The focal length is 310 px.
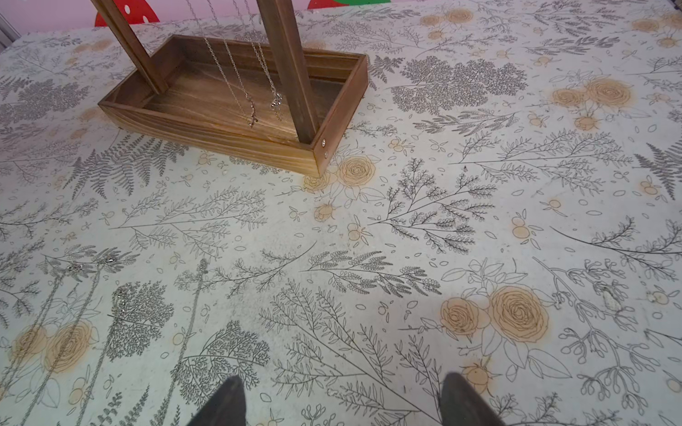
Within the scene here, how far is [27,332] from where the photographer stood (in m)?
0.264

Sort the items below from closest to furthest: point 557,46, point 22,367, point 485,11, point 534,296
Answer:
1. point 534,296
2. point 22,367
3. point 557,46
4. point 485,11

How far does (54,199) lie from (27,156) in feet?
0.375

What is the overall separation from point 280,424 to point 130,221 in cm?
24.6

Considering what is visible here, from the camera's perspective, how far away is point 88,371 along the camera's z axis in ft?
0.784

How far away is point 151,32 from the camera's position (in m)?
0.566

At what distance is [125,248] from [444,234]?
30.3cm

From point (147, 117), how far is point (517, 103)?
0.422 meters

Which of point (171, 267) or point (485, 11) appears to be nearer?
point (171, 267)

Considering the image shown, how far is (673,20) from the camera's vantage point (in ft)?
1.245

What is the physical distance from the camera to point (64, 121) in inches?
17.29

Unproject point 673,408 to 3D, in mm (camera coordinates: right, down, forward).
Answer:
(197, 108, 180)

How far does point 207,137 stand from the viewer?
1.142 ft

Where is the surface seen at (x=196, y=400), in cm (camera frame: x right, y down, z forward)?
(-10.3, 12.5, 21.7)

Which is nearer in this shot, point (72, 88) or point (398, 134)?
point (398, 134)

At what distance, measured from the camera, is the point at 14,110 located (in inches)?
18.67

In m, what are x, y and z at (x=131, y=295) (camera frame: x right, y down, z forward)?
(-0.185, 0.068, 0.271)

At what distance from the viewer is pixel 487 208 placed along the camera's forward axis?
0.271 m

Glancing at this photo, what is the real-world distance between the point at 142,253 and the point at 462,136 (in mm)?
339

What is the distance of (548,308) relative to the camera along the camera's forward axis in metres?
0.219

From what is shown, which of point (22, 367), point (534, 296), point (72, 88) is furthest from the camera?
point (72, 88)

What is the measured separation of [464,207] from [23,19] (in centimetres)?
89.9

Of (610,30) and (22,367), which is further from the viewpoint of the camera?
(610,30)
